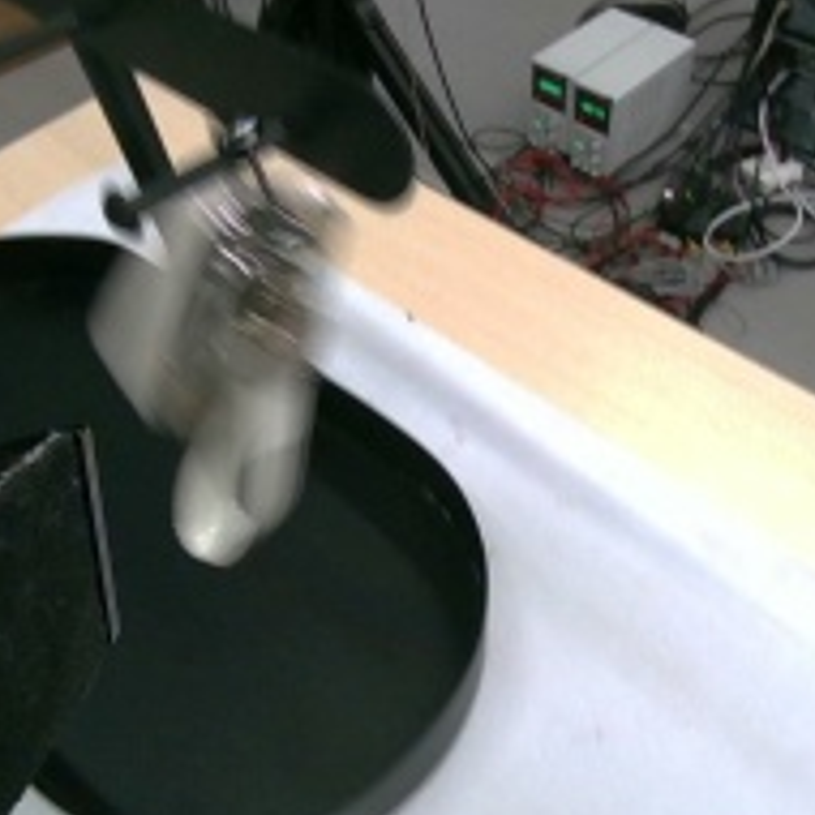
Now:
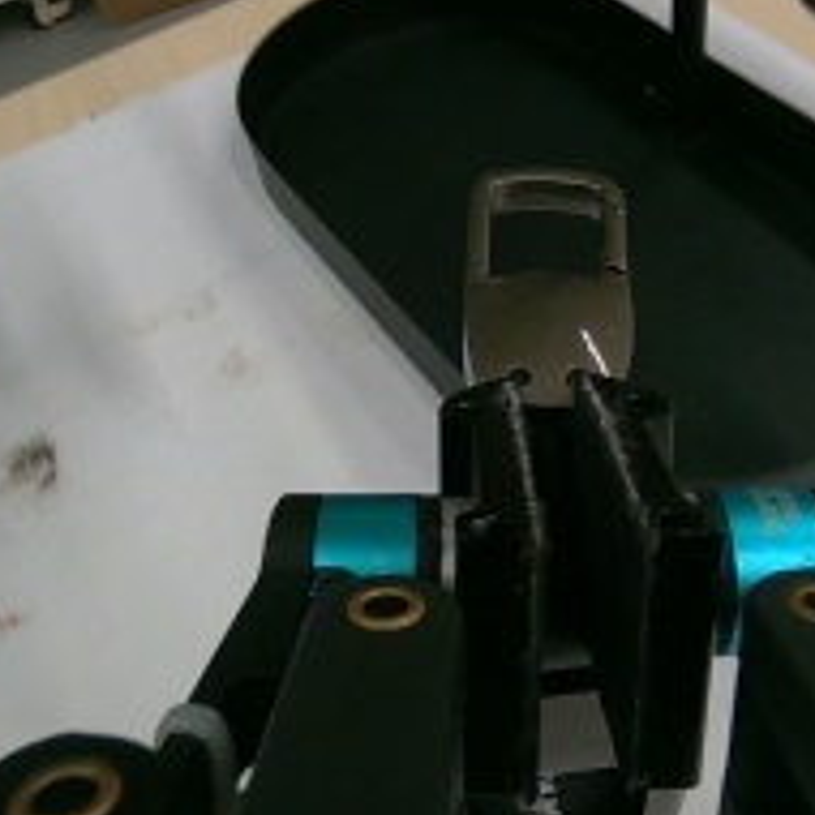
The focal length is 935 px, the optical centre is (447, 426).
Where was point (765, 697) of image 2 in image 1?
on the gripper
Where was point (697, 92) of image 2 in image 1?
hidden
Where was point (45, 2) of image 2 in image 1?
out of view
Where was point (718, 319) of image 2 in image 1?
[288, 617]
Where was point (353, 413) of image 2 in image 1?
out of view
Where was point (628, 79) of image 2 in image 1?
hidden
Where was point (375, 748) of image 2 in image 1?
on the gripper
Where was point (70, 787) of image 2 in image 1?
on the gripper
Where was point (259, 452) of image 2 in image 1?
out of view
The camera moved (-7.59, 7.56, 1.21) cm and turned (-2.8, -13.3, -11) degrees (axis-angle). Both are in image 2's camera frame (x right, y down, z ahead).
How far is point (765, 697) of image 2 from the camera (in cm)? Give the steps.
In image 1: it moves with the camera, so can't triangulate
Depth by eye ~ 6.8 cm
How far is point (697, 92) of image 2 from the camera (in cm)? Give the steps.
In image 1: hidden, so can't triangulate
Depth by eye ~ 33.6 cm
